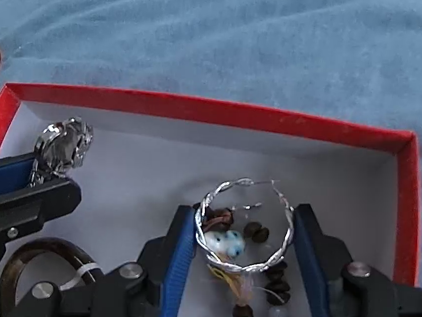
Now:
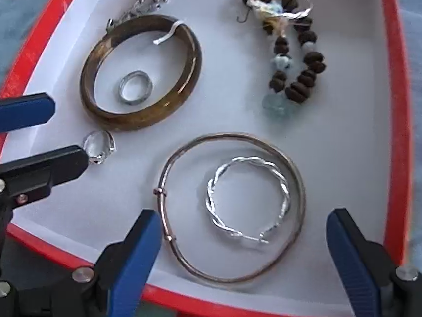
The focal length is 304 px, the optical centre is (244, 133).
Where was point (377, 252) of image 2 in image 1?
on the gripper
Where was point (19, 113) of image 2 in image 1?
moved
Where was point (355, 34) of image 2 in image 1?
hidden
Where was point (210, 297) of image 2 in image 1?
out of view
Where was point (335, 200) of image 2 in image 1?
out of view
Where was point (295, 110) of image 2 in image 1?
out of view
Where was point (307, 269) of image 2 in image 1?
out of view
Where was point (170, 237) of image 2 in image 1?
out of view
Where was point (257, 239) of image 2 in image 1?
out of view
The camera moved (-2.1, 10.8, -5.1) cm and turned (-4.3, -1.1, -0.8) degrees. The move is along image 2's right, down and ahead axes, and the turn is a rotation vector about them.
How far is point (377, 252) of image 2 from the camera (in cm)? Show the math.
Same point in image 1: it moves with the camera, so can't triangulate
Depth ≈ 8.2 cm
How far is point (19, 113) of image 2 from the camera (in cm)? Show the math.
Same point in image 1: it moved, so can't triangulate
Depth ≈ 12.8 cm
